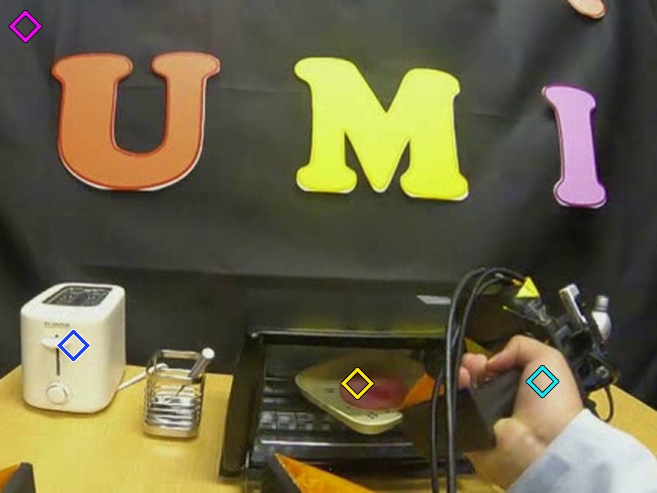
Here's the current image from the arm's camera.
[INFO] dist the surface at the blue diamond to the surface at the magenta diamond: 68.6 cm.
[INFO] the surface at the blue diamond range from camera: 50.4 cm.
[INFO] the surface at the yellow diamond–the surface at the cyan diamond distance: 30.7 cm.
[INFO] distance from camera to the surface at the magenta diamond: 68.9 cm.
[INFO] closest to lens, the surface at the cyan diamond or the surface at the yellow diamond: The surface at the cyan diamond.
